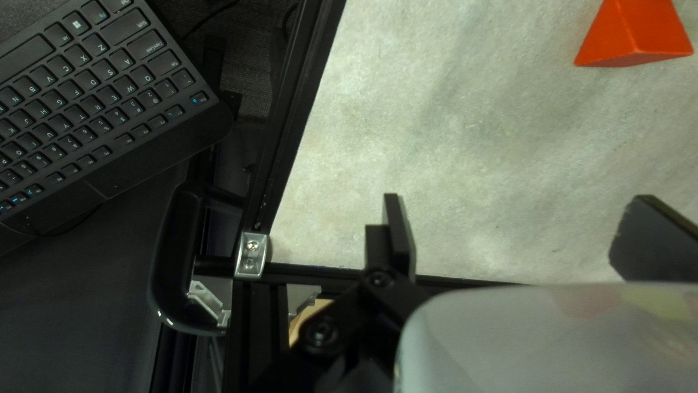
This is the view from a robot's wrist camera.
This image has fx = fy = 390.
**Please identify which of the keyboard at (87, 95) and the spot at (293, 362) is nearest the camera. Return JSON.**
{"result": "spot at (293, 362)"}

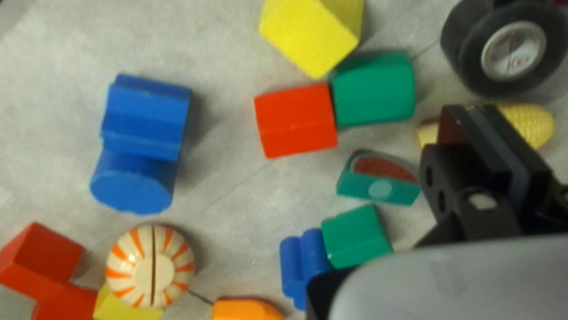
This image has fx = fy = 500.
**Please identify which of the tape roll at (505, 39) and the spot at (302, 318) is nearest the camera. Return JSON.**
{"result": "tape roll at (505, 39)"}

